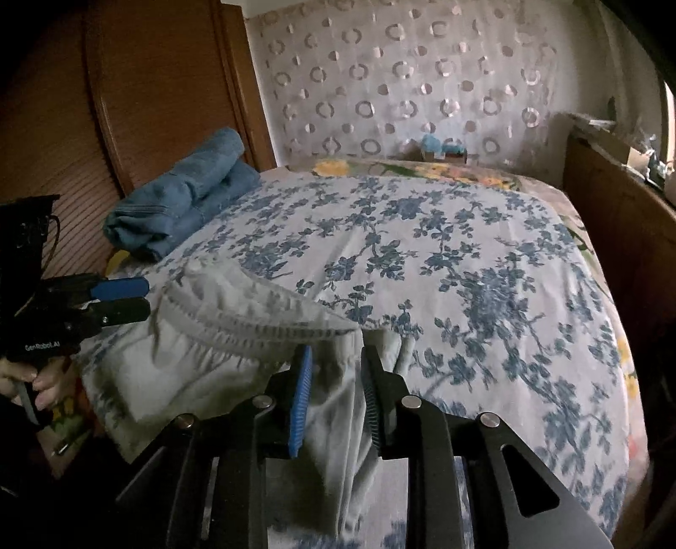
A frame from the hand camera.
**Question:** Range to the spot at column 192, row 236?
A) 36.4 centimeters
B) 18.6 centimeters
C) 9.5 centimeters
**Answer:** A) 36.4 centimeters

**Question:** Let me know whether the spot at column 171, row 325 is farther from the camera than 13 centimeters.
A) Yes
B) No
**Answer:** A) Yes

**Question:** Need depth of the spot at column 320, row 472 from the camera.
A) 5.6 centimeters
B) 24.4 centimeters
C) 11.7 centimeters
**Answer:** C) 11.7 centimeters

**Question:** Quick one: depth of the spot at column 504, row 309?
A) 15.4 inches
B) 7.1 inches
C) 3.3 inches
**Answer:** B) 7.1 inches

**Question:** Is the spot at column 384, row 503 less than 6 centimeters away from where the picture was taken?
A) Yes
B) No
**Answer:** B) No

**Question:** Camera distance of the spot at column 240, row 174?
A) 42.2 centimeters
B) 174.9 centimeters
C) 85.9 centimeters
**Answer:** A) 42.2 centimeters

